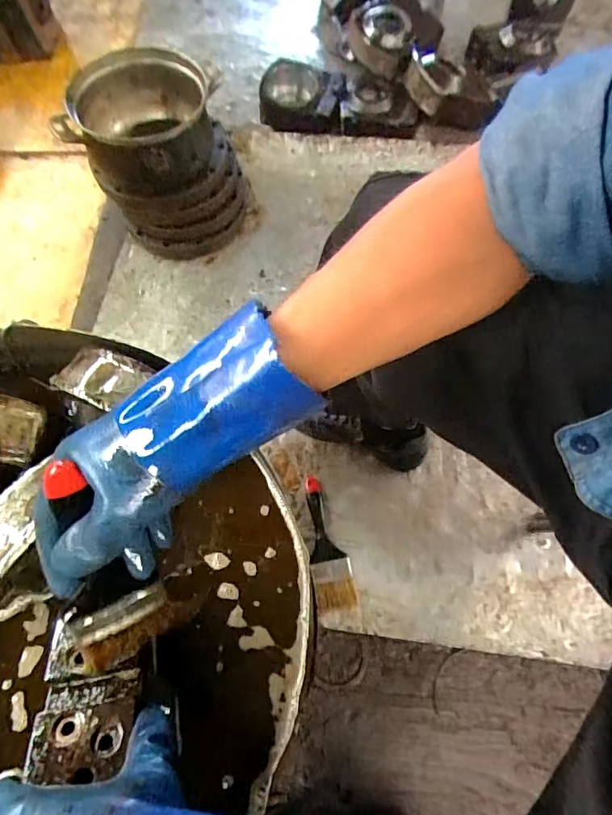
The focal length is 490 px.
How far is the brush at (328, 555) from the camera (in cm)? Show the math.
Edge pixels: (311, 475), (338, 611)
Real size across the view ≈ 21.9 cm
Size in pixels = √((338 − 311)² + (611 − 475)²) = 139 px
Distance from the camera = focal length × real size / size in pixels = 490 × 21.9 / 139 = 77.2 cm
